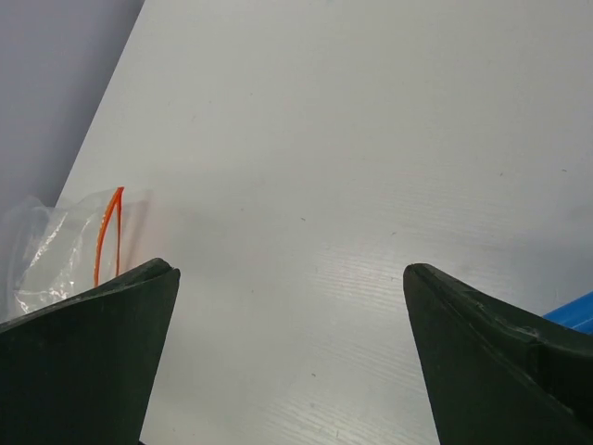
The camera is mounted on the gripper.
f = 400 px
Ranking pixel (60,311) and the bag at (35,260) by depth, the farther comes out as the bag at (35,260).
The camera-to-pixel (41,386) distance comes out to 7.1 centimeters.
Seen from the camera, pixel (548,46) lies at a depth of 40.0 centimeters.
